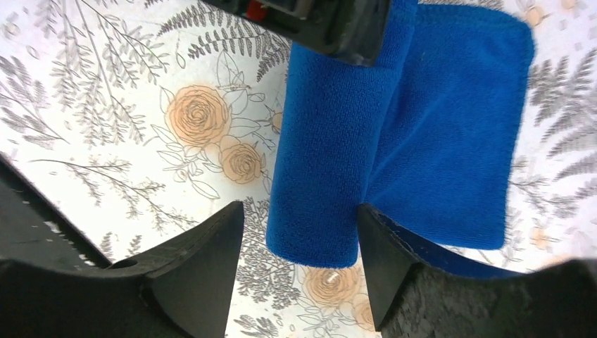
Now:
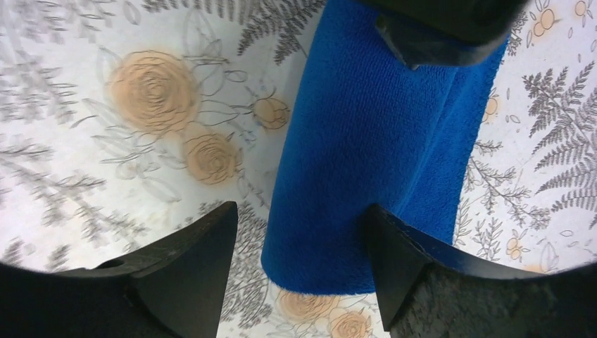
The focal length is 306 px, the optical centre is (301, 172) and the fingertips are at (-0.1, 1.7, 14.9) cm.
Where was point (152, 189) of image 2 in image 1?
[199, 189]
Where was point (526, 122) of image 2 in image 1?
[529, 112]
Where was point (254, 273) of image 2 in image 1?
[282, 259]
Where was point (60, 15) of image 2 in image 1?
[135, 69]
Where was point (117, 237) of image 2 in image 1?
[176, 228]
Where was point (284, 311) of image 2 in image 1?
[310, 295]
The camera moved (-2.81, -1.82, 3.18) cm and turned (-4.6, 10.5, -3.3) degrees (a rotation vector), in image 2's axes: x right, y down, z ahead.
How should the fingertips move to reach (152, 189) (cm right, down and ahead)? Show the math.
Same point in image 1: (199, 189)
Lens distortion: small
Corrected for the turn = (199, 189) rotated by (4.6, -10.5, 3.3) degrees = (132, 157)
Disparity in y = 157 - 189 = -32 px
Pixels from centre = 157 - 172 = -15 px
Depth = (focal length · move down - pixels from centre · move ahead) / disparity = (306 · (-1.82) - (-15) · 3.18) / (-32) = (-556.92 - (-47.7)) / (-32) = -509.22 / (-32) = 15.9 cm
Right of the camera = (x - centre x) · depth / focal length = (152 - 301) · 15.9 / 306 = -7.7 cm
Down from the camera = (y - centre y) · depth / focal length = (189 - 172) · 15.9 / 306 = 0.9 cm
From the fingertips = (right, down, depth) - fingertips = (-7.7, 0.9, 15.9) - (-0.1, 1.7, 14.9) = (-7.6, -0.8, 1.0) cm
Between the fingers? no
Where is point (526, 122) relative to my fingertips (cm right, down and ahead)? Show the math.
Same point in image 1: (529, 112)
Lens distortion: small
Corrected for the turn = (529, 112) rotated by (4.6, -10.5, 3.3) degrees = (458, 105)
Disparity in x = 458 - 526 = -68 px
Pixels from centre = 458 - 301 = 157 px
Depth = (focal length · move right - pixels from centre · move ahead) / disparity = (306 · (-2.81) - 157 · 3.18) / (-68) = (-859.86 - 499.26) / (-68) = -1359.12 / (-68) = 20.0 cm
Right of the camera ≈ 14.9 cm
Down from the camera ≈ -3.4 cm
From the fingertips = (right, down, depth) - fingertips = (14.9, -3.4, 20.0) - (-0.1, 1.7, 14.9) = (15.0, -5.1, 5.1) cm
Between the fingers? no
